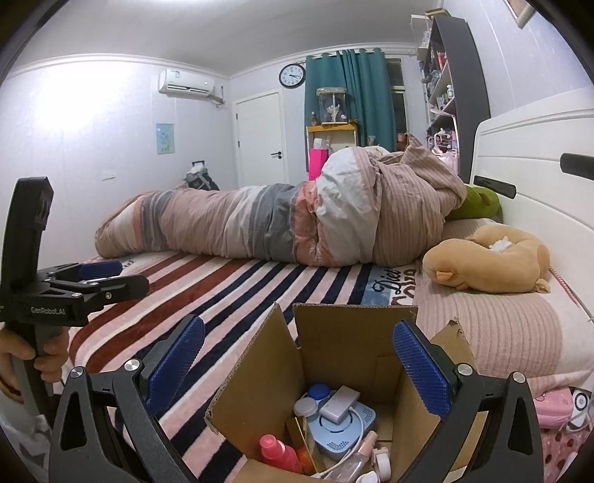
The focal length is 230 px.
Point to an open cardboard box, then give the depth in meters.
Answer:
[345, 345], 0.239 meters

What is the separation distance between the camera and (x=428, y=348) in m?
0.077

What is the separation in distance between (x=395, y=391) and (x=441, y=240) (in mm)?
481

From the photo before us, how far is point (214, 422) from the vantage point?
118 millimetres

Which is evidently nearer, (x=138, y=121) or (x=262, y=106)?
(x=138, y=121)

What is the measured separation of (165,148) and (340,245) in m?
2.729

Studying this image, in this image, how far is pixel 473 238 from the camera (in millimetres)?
491

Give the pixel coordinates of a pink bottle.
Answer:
(280,451)

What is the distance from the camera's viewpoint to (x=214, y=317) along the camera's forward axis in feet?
1.620

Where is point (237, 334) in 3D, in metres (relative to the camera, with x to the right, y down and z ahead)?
(-0.122, 0.168, 0.441)

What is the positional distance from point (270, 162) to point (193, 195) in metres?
2.718

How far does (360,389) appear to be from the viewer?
0.260m

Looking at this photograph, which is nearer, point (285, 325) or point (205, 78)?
point (285, 325)

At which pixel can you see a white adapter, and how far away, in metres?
(339, 403), 0.239 metres

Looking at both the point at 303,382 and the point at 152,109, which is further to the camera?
the point at 152,109

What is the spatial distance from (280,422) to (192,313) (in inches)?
15.31

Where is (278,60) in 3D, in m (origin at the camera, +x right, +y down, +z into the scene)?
(-0.269, -2.886, 2.517)

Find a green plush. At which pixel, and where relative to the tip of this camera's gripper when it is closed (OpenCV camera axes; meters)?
(479, 202), offset (0.635, -0.213, 0.465)

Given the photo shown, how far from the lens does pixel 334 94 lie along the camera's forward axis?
229.8 cm

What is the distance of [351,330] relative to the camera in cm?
22.9

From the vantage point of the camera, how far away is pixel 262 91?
2851 millimetres
